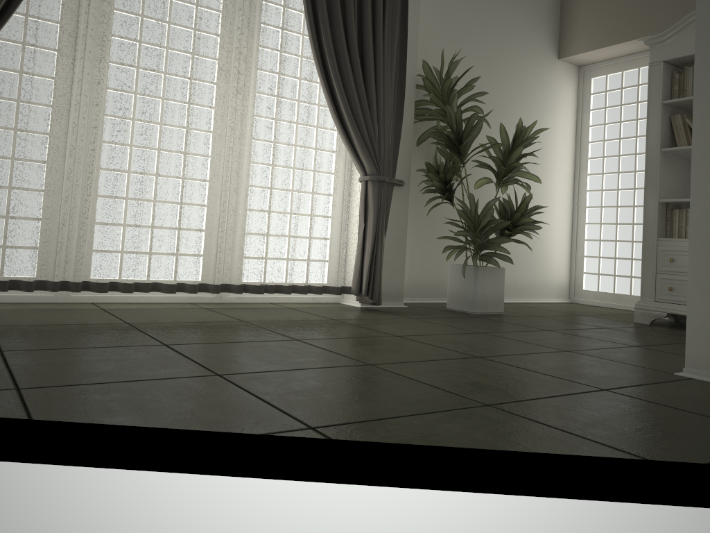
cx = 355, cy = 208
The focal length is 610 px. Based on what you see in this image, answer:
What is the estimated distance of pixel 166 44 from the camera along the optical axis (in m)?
4.04

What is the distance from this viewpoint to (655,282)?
4.61 meters

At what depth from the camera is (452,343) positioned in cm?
305

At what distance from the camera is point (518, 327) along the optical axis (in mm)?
3871

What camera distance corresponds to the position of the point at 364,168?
14.1 feet

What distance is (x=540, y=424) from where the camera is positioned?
1675 millimetres

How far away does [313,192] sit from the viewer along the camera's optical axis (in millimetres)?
4227

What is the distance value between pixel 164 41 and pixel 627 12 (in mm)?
4283

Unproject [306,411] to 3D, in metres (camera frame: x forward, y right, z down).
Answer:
(1.65, -0.13, 0.55)

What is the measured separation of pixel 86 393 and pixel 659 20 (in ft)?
18.2

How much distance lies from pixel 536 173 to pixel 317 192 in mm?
2818

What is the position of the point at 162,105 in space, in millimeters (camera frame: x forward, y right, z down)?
(3702, -1164, -621)

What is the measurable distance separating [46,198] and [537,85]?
4.66m

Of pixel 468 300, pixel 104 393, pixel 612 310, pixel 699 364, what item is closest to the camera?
pixel 104 393

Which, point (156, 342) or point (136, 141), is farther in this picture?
point (136, 141)

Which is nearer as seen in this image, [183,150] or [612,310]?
[183,150]

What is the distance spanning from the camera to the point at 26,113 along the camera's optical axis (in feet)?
10.7

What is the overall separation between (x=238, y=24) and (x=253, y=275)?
1.62 meters

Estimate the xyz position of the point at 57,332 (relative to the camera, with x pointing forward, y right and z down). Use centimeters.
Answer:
(265, -128, 53)

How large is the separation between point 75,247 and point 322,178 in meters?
1.69

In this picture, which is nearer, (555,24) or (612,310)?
(612,310)

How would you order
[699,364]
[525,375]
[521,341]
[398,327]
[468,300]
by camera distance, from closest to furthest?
[525,375] < [699,364] < [521,341] < [398,327] < [468,300]

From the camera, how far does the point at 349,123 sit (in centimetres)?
417
